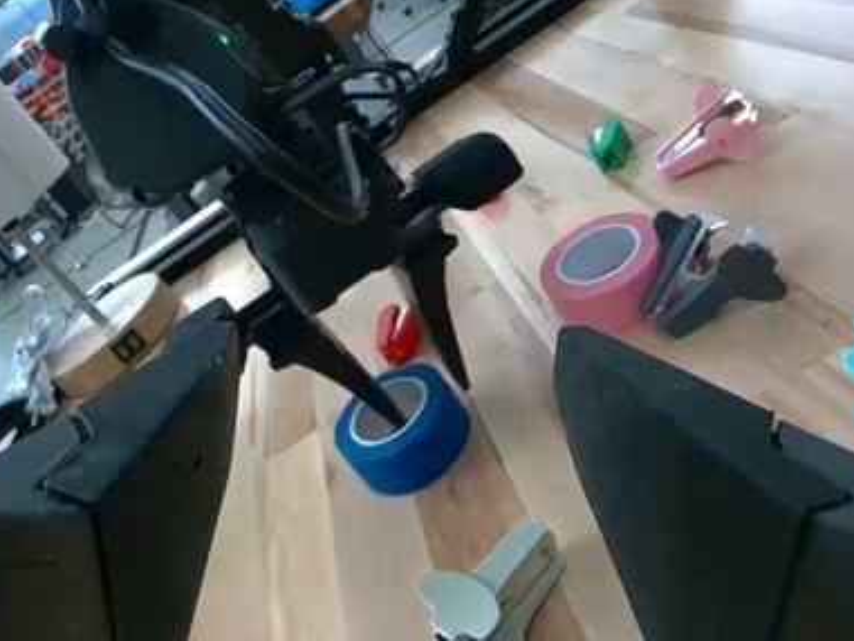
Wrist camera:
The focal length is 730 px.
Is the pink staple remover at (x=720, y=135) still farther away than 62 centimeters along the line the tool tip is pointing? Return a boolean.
False
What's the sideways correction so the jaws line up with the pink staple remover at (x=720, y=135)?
Right by 18.9 centimeters.
